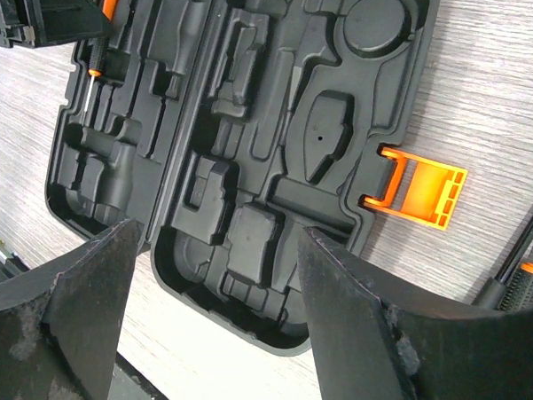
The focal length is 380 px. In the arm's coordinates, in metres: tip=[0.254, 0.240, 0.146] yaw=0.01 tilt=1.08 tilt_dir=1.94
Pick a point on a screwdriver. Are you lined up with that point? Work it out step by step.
Screwdriver: at (529, 276)
Going straight down, the gripper lands at: (325, 229)
Error right in the picture ≈ 0.109 m
Error up in the picture ≈ -0.022 m
Picture right, in the arm's axes = (cos(yaw), sin(yaw)) = (cos(0.01), sin(0.01)) = (1.000, 0.010)
Picture up, in the arm's axes = (-sin(yaw), cos(yaw)) = (-0.010, 1.000)
Move = error right × picture right + error up × picture up = 0.109 × (1.000, 0.010) + (-0.022) × (-0.010, 1.000) = (0.109, -0.021) m
New position = tip + move = (0.254, 0.240) + (0.109, -0.021) = (0.363, 0.219) m
Length of the move = √(0.109² + (-0.021)²) = 0.111 m
Lined up (within 0.02 m)? 0.111 ≥ 0.02, so no
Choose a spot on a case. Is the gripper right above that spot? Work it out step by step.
Case: at (232, 129)
Going straight down, the gripper lands at: (325, 229)
Error right in the picture ≈ -0.065 m
Error up in the picture ≈ 0.075 m
Picture right, in the arm's axes = (cos(yaw), sin(yaw)) = (cos(0.01), sin(0.01)) = (1.000, 0.010)
Picture up, in the arm's axes = (-sin(yaw), cos(yaw)) = (-0.010, 1.000)
Move = error right × picture right + error up × picture up = -0.065 × (1.000, 0.010) + 0.075 × (-0.010, 1.000) = (-0.066, 0.074) m
New position = tip + move = (0.254, 0.240) + (-0.066, 0.074) = (0.188, 0.314) m
Length of the move = √((-0.066)² + 0.074²) = 0.099 m
Lined up (within 0.02 m)? 0.099 ≥ 0.02, so no
